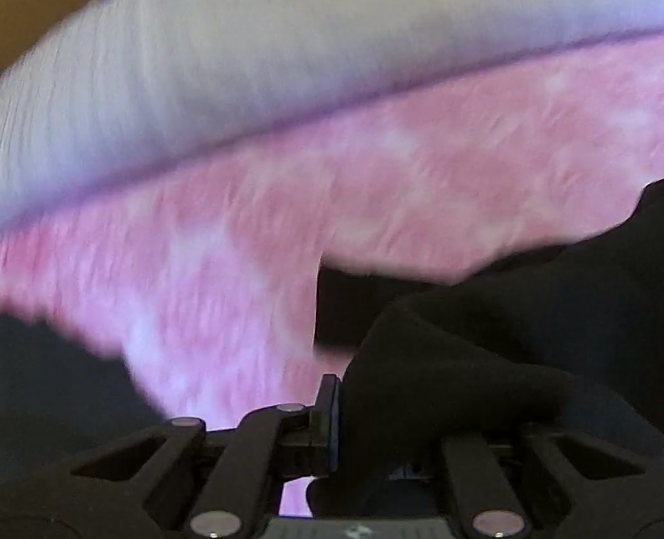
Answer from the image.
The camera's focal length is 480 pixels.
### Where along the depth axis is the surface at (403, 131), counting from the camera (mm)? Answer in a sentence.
The surface at (403, 131) is at a depth of 608 millimetres.

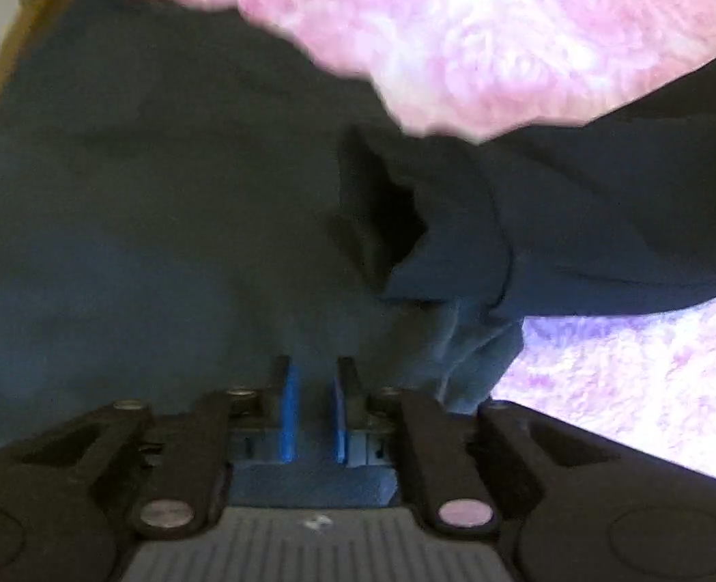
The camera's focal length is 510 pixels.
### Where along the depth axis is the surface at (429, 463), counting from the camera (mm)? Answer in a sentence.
The surface at (429, 463) is at a depth of 78 millimetres.

